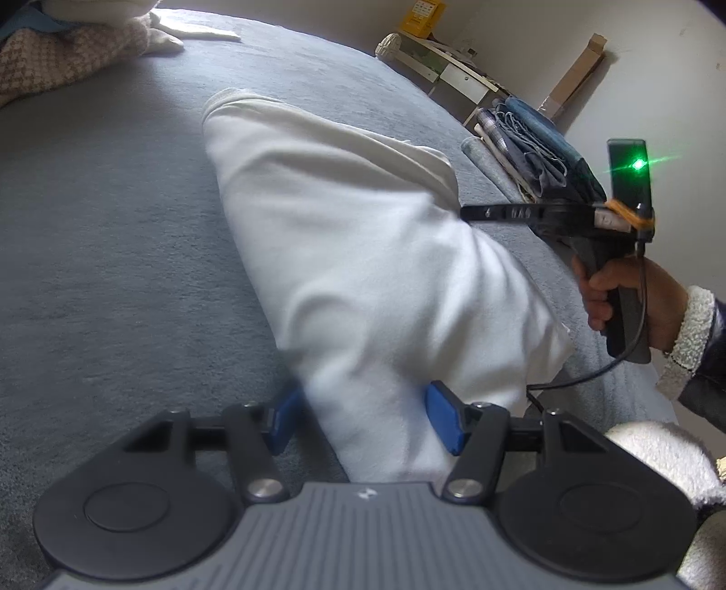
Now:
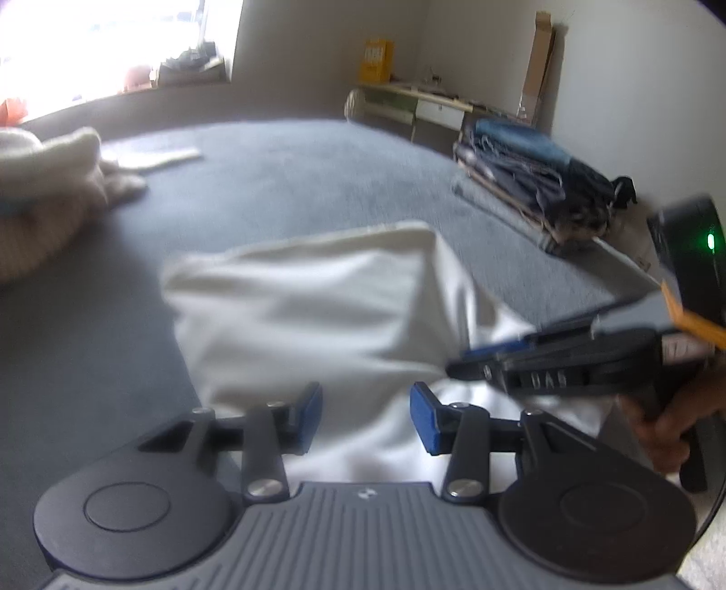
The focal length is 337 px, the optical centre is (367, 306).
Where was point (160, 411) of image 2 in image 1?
[172, 223]
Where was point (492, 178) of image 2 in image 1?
[504, 149]
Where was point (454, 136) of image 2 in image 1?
[472, 107]
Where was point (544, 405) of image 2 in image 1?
[519, 328]
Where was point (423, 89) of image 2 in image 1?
[456, 56]
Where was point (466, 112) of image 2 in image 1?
[490, 91]
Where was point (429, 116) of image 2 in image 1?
[453, 82]
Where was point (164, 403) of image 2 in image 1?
[177, 217]
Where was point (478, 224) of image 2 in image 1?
[479, 182]
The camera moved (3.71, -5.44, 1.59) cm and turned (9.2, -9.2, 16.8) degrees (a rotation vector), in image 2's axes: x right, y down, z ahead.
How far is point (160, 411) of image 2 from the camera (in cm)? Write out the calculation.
Match in image 1: (172, 223)
Lens distortion: too large to triangulate
Estimated depth: about 17.3 cm
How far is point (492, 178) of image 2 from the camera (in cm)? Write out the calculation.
Match in image 1: (504, 149)
Lens distortion: too large to triangulate
Estimated depth: about 48.8 cm
